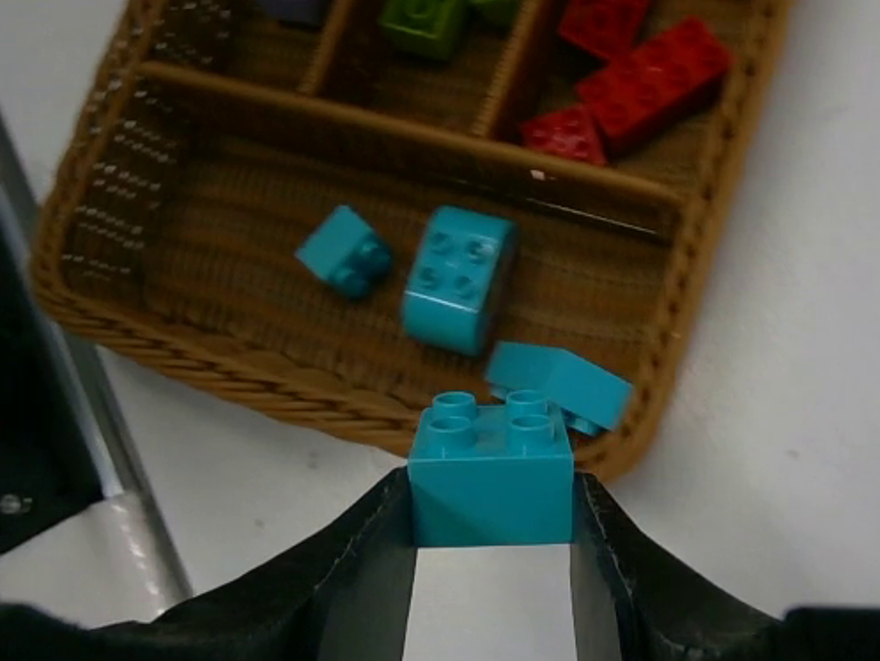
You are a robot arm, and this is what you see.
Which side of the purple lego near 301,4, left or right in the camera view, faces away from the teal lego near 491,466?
left
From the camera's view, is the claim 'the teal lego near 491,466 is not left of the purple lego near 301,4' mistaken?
no
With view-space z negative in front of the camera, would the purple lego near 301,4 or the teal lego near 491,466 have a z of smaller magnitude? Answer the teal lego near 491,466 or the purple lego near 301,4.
the teal lego
